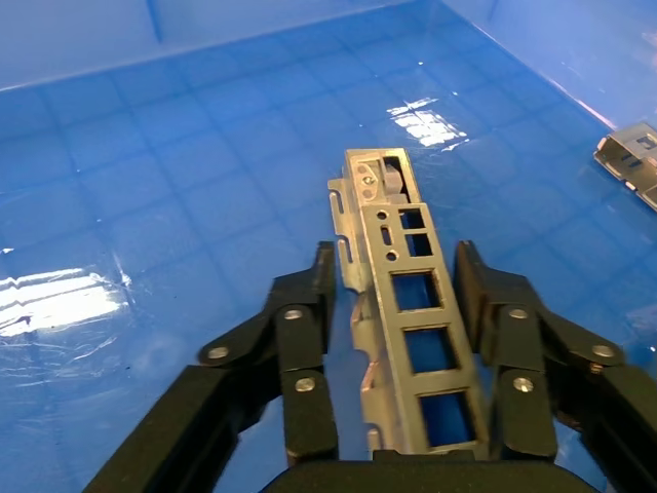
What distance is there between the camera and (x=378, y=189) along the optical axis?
0.577 ft

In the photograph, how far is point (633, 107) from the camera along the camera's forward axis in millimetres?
224

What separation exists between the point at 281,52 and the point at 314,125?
2.52 inches

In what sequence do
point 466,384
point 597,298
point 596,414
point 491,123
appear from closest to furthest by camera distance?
point 596,414
point 466,384
point 597,298
point 491,123

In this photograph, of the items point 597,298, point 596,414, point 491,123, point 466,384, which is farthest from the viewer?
point 491,123

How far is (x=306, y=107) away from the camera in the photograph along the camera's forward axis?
0.236 meters

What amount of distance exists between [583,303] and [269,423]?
0.431ft

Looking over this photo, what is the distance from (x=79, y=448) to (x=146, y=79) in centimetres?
18.1

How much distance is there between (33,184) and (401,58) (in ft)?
0.657

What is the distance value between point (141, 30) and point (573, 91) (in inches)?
9.49

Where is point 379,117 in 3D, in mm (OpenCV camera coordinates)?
(27, -68, 234)

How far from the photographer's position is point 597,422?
95 millimetres

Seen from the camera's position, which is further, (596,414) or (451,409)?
(451,409)

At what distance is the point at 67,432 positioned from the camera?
147mm

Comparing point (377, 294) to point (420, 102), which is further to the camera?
point (420, 102)

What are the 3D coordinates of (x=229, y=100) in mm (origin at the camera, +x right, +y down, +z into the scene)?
(-51, -76, 238)

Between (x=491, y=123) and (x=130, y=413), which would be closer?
(x=130, y=413)

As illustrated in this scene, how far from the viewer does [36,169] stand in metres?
0.207

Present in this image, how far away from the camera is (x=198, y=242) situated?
0.187 metres

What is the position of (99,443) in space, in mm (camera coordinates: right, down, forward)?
(-71, 62, 145)

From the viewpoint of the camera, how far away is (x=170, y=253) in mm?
185

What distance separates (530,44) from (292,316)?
241 mm

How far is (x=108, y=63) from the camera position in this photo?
0.810 feet
